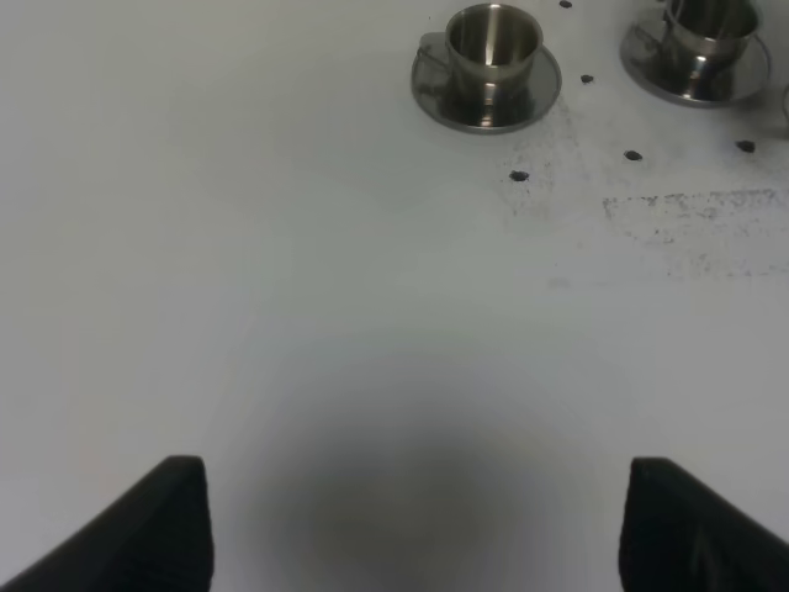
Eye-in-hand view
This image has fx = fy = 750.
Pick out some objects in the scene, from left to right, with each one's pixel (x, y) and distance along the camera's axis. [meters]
1. metal cup: [492, 48]; 0.453 m
2. metal saucer: [543, 85]; 0.457 m
3. metal saucer: [640, 57]; 0.471 m
4. metal cup: [703, 38]; 0.437 m

